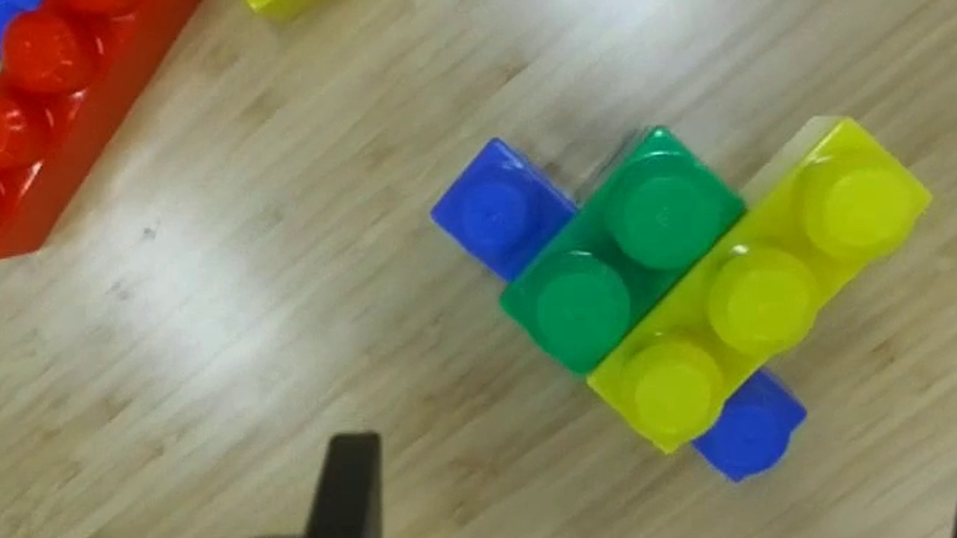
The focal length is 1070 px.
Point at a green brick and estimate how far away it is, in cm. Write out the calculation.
Position in the image: (620, 255)
Endpoints: (534, 339), (699, 163)
Apparent size = sqrt((699 - 534)^2 + (339 - 163)^2) = 241 px
Real size: about 5.9 cm
Depth = focal length * real size / apparent size = 1070 * 5.9 / 241 = 26.2 cm
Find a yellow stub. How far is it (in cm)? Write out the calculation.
Position in the image: (834, 214)
Endpoints: (623, 415), (886, 152)
Apparent size = sqrt((886 - 623)^2 + (415 - 152)^2) = 372 px
Real size: about 8.9 cm
Depth = focal length * real size / apparent size = 1070 * 8.9 / 372 = 25.6 cm
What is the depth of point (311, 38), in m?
0.388
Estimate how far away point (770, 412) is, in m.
0.303
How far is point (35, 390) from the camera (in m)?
0.428
